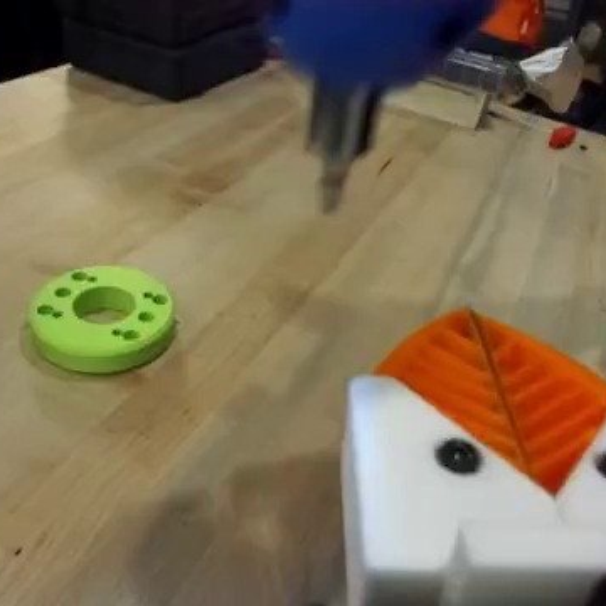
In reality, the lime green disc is 8.5 cm wide.
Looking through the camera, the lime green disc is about 41.0 cm away.
